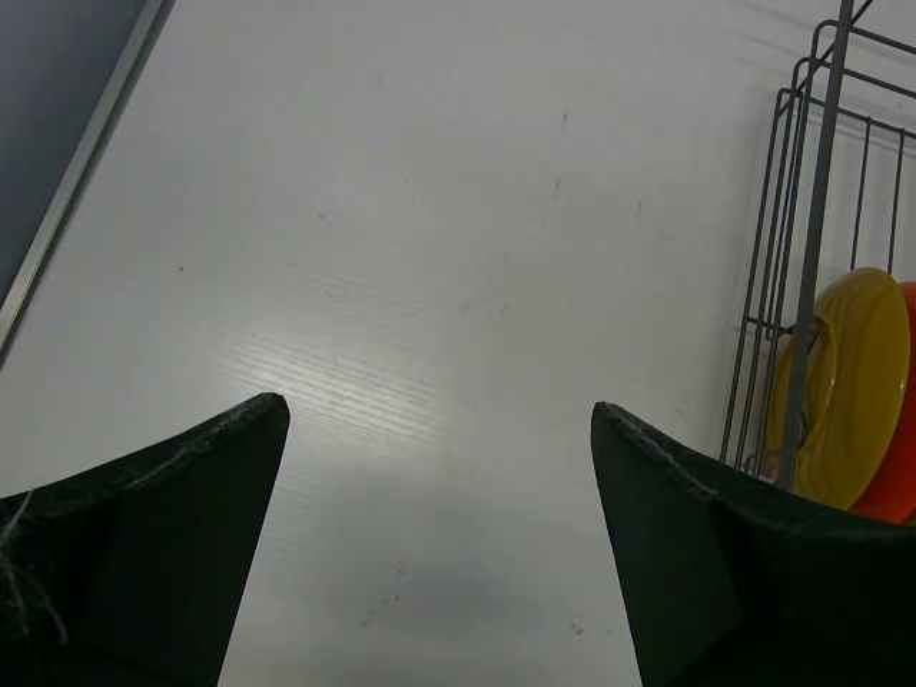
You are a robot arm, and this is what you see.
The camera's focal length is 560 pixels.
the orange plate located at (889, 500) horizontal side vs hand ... right
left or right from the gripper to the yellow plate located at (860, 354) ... right
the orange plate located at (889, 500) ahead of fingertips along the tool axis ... 35 mm
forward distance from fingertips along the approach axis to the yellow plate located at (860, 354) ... 93 mm
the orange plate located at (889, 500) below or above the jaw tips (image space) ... below
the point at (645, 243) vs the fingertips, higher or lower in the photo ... higher
